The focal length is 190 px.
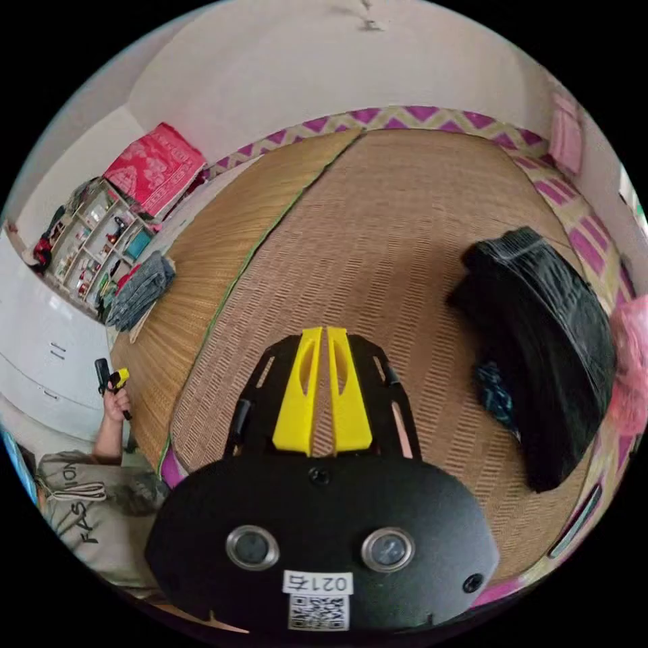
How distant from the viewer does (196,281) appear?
0.607m

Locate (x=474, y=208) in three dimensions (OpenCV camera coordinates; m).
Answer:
(0.426, -0.347, 0.380)

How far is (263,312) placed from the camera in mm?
432

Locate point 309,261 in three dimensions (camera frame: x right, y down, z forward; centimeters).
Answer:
(-4.2, -17.0, 45.8)

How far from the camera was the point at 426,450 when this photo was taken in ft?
0.734

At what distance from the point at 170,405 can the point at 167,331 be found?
286 millimetres

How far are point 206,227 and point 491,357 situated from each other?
4.076ft

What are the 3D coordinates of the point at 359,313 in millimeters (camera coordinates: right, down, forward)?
(63, -31, 356)

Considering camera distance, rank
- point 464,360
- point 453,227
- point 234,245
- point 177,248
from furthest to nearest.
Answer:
point 177,248 > point 234,245 > point 453,227 > point 464,360

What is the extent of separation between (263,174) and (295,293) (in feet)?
3.591

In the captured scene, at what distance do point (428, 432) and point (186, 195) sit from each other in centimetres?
306.4

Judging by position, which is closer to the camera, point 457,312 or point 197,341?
point 457,312

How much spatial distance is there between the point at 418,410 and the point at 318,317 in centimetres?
24.9

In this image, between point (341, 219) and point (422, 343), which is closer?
point (422, 343)

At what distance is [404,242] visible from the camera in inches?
15.67

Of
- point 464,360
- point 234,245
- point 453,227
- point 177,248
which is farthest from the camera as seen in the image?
point 177,248

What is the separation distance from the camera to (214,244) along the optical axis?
0.685 metres

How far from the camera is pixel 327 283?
1.346 ft

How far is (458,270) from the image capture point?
328mm

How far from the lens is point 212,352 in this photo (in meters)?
0.433

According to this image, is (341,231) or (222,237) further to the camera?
(222,237)

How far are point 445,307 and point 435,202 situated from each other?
1.208 ft

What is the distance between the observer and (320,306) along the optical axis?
390 millimetres
